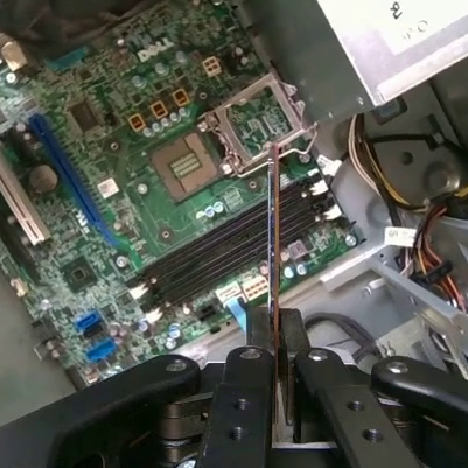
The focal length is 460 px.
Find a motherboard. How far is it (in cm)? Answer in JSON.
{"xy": [106, 169], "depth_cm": 34.1}
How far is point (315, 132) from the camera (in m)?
0.318
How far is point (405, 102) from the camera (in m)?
0.354
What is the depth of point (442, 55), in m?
0.201
